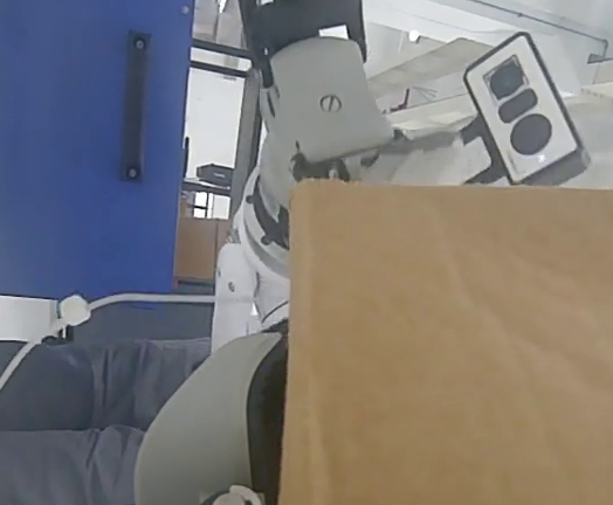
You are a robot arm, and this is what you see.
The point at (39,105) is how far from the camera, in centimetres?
approx. 56.8 centimetres
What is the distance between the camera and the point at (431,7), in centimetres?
approx. 710.9 centimetres
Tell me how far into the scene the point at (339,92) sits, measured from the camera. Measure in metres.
approx. 0.249 metres
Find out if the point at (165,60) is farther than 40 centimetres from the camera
yes
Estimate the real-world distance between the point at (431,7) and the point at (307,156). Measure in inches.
approx. 295.7 inches
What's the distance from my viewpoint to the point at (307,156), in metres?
approx. 0.241 metres
